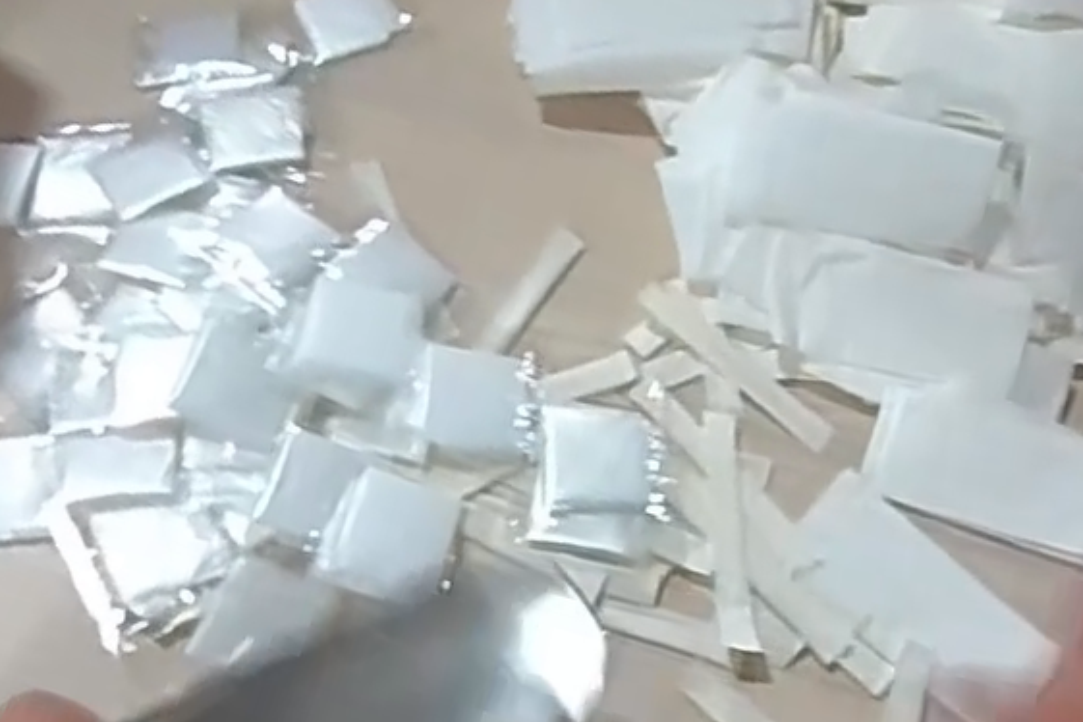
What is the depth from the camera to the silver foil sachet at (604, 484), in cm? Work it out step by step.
Edge pixels: (594, 405), (595, 560)
True span across the view ≈ 5.7 cm
Span in pixels = √((595 - 594)² + (560 - 405)²) = 155 px
Focal length ≈ 1160 px
Depth = focal length · true span / span in pixels = 1160 · 5.7 / 155 = 42.7 cm
